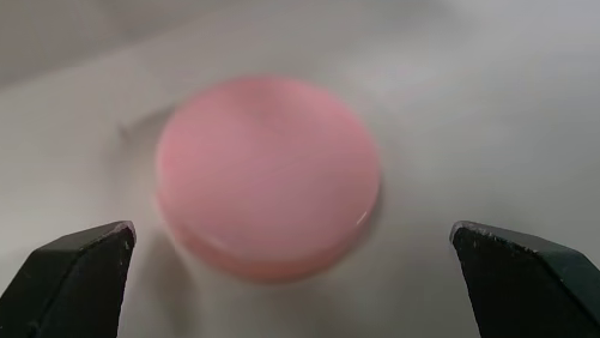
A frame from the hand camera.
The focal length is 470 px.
**need width of the sponge
Report lengths in centimetres.**
5.3

